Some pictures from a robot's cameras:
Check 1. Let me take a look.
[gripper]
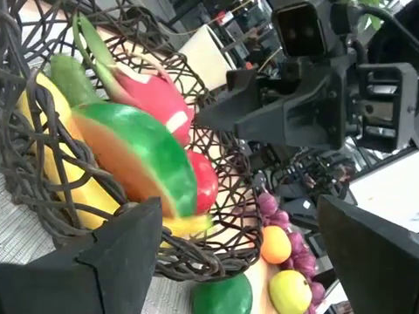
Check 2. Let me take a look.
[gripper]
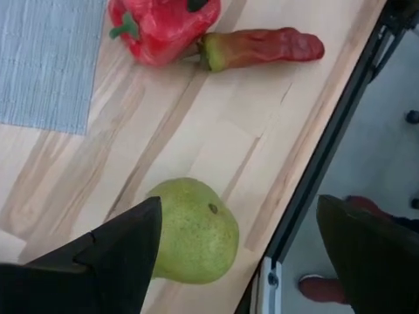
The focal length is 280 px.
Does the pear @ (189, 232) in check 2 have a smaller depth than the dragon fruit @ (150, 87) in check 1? Yes.
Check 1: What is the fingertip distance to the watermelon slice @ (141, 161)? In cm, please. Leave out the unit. 10.6
